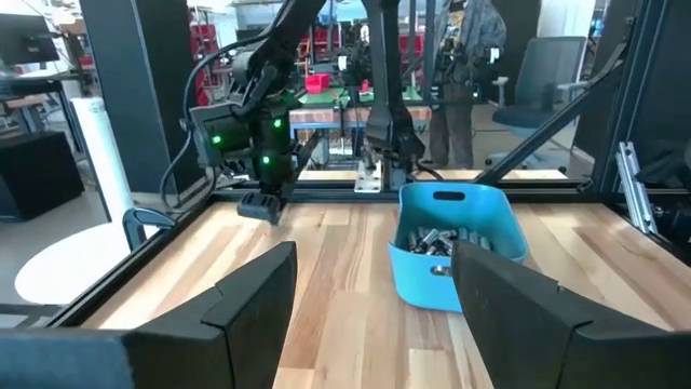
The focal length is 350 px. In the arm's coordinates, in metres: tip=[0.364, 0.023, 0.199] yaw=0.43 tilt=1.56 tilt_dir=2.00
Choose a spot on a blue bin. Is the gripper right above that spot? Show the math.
Blue bin: at (445, 205)
Going straight down, the gripper lands: below the picture
Error right in the picture ≈ 0.131 m
Error up in the picture ≈ 0.400 m
Picture right, in the arm's axes = (cos(yaw), sin(yaw)) = (cos(0.43), sin(0.43)) = (0.909, 0.417)
Picture up, in the arm's axes = (-sin(yaw), cos(yaw)) = (-0.417, 0.909)
Move = error right × picture right + error up × picture up = 0.131 × (0.909, 0.417) + 0.400 × (-0.417, 0.909) = (-0.048, 0.418) m
Goal = tip + move = (0.364, 0.023) + (-0.048, 0.418) = (0.316, 0.441) m
Length of the move = √((-0.048)² + 0.418²) = 0.421 m
Lined up (within 0.02 m)? 0.421 ≥ 0.02, so no
